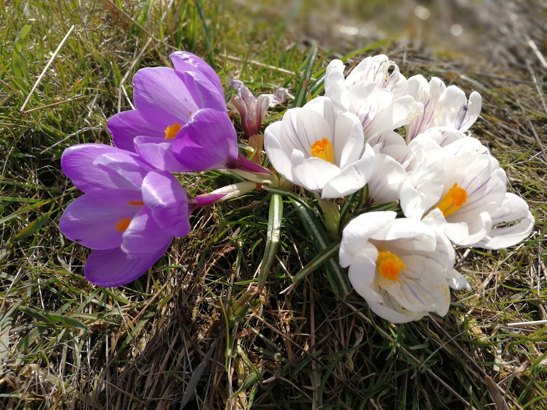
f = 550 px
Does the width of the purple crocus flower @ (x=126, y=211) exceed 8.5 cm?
nope
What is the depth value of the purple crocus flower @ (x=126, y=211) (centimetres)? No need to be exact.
24 cm
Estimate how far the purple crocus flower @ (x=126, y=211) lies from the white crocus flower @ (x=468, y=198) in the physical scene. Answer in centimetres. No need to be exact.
15 cm
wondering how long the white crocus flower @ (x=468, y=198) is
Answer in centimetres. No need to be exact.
6 cm
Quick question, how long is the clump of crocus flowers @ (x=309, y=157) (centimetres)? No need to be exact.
19 cm
